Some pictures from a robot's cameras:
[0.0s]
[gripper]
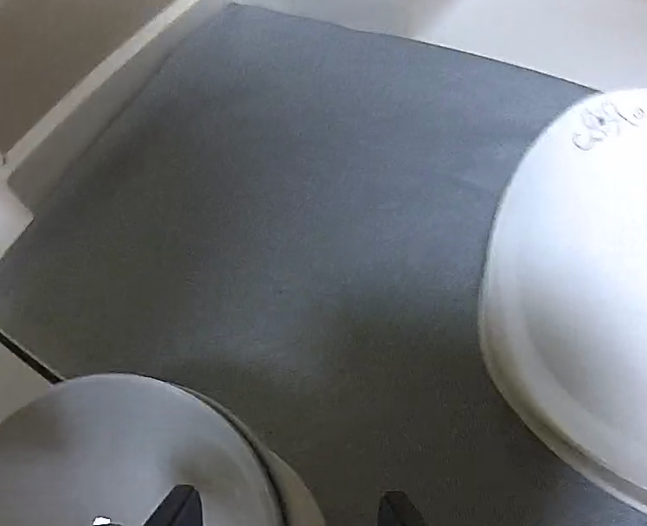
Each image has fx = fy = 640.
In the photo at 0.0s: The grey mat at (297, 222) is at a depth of thirty-four centimetres.
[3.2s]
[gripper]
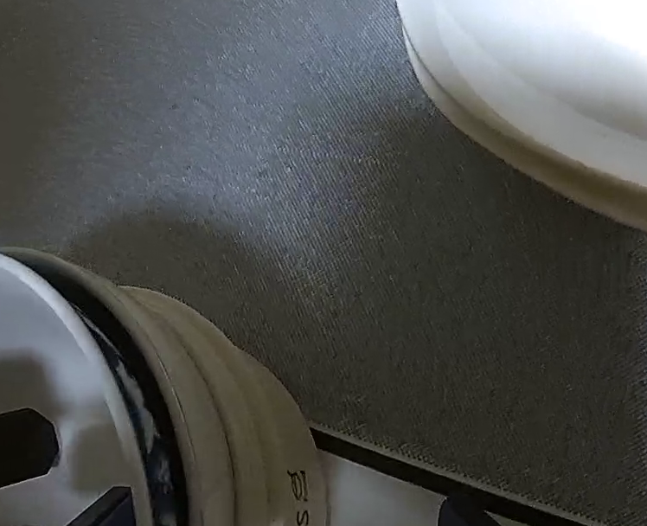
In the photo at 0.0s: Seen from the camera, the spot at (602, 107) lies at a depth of twenty-nine centimetres.
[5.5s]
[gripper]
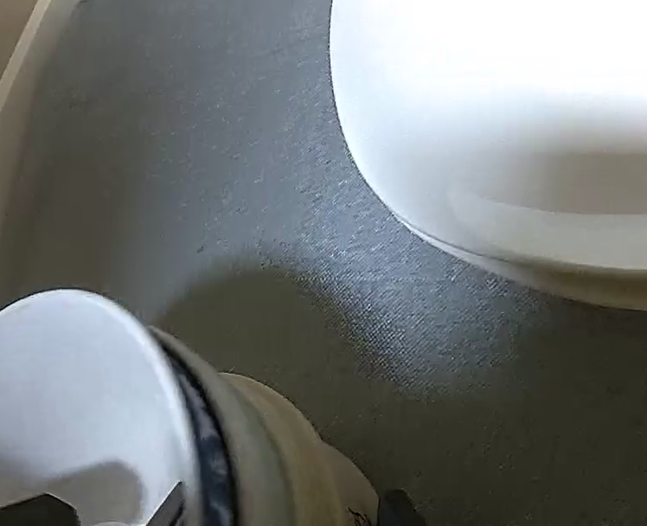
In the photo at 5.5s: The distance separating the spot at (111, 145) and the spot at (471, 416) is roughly twenty-six centimetres.
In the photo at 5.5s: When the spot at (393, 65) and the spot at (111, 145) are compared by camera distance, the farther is the spot at (111, 145).
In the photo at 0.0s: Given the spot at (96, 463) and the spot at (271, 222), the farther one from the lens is the spot at (271, 222).
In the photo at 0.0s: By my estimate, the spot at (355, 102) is thirty-nine centimetres from the camera.
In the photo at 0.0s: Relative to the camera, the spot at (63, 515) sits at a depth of sixteen centimetres.
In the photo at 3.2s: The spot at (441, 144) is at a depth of nineteen centimetres.
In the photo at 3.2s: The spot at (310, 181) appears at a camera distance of twenty-one centimetres.
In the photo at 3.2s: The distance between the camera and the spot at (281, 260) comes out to twenty centimetres.
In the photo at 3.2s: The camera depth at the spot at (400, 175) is twenty centimetres.
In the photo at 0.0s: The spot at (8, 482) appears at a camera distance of fifteen centimetres.
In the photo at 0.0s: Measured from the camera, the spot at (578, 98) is thirty-four centimetres away.
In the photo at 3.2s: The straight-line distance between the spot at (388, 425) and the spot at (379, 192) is seven centimetres.
